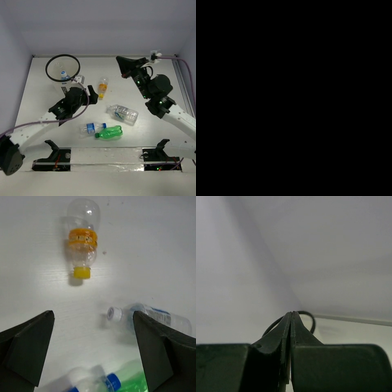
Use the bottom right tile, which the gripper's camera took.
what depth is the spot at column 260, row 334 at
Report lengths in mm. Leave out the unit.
826

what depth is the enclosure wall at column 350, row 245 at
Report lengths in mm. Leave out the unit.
595

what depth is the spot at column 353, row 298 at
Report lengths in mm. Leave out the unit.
737

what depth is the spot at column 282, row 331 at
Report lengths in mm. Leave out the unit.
98

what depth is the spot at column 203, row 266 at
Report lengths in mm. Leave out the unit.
653

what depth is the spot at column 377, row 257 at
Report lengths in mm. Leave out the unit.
556

